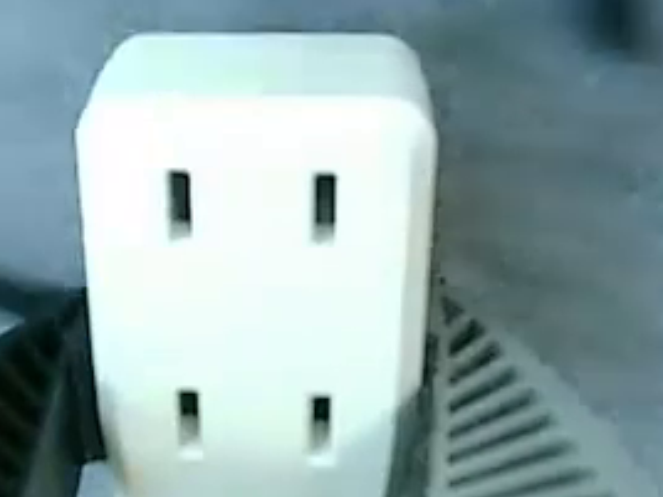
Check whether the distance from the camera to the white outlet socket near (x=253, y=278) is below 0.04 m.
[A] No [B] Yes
A
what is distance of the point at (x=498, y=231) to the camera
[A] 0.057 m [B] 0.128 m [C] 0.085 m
B
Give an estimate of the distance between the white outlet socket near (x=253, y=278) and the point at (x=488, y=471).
0.027 m
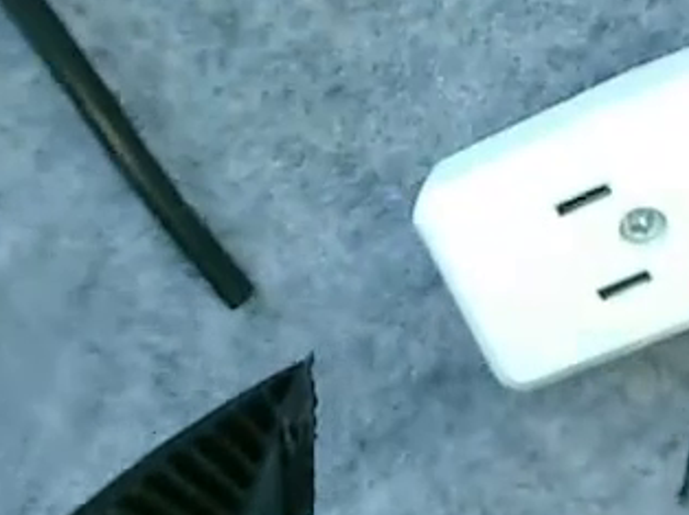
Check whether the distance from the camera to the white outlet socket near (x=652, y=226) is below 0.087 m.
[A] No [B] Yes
A
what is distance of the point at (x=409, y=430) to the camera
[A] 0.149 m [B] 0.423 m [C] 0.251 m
A
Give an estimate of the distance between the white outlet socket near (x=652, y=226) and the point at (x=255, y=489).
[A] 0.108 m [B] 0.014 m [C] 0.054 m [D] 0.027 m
C
